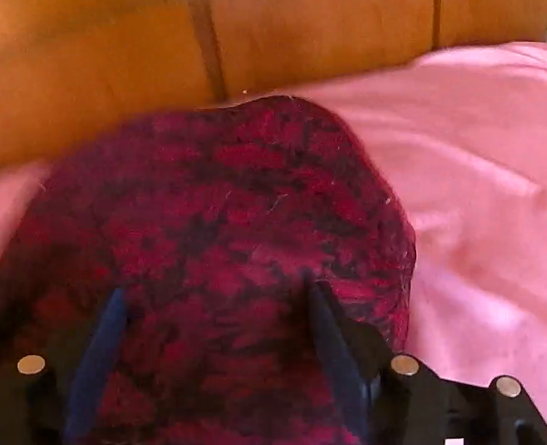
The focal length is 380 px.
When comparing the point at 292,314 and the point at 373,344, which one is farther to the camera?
the point at 292,314

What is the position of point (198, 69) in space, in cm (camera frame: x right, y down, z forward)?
(-10.7, -22.7, 52.5)

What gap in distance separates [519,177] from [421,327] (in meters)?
0.150

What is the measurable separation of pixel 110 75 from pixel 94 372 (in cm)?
51.4

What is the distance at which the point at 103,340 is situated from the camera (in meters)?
0.090

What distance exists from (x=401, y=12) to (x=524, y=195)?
0.466m

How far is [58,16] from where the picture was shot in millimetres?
403

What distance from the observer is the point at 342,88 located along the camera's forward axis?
1.240ft

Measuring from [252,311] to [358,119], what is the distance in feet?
0.822

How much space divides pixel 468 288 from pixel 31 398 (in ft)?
0.667

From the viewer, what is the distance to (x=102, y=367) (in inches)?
3.48

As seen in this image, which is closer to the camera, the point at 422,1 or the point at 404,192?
the point at 404,192

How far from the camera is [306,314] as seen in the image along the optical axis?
4.71 inches

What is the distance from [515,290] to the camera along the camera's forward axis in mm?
184

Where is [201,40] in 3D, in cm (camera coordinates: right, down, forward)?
(-9.8, -26.2, 49.8)

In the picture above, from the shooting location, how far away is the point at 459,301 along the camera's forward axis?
0.186 metres

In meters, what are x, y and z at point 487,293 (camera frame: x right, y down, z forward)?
(0.120, 0.040, 0.185)

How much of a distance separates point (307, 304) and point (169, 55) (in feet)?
1.605

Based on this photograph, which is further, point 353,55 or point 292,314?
point 353,55

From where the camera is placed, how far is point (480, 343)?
0.169m

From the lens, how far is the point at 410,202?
245 mm

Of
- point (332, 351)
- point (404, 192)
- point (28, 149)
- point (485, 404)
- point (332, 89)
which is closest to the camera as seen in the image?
point (485, 404)

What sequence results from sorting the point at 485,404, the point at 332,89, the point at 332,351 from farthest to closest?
the point at 332,89 > the point at 332,351 > the point at 485,404
